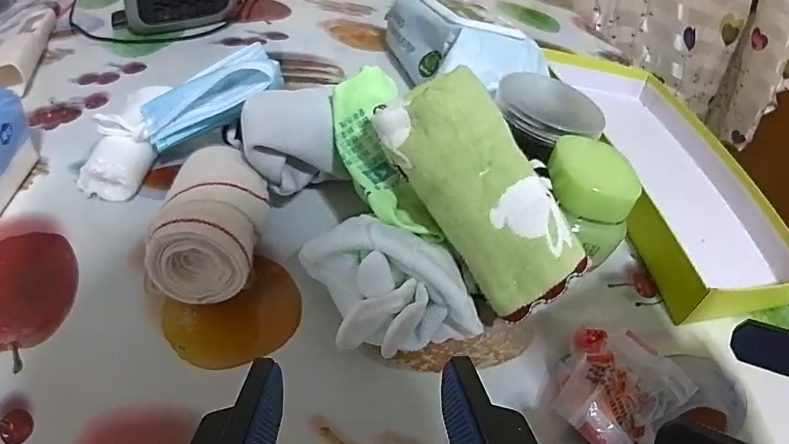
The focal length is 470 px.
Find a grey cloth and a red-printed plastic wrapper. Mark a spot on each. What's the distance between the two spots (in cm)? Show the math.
Grey cloth: pixel (285, 127), depth ≈ 21.0 cm
Red-printed plastic wrapper: pixel (616, 385), depth ≈ 17.6 cm
Offset across the image ≈ 18.5 cm
Depth offset = 21.0 - 17.6 = 3.4 cm
Total distance = √(offset across the image² + depth offset²) = √(18.5² + 3.4²) = 18.8 cm
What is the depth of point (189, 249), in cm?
17.5
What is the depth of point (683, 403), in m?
0.178
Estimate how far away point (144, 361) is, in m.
0.184
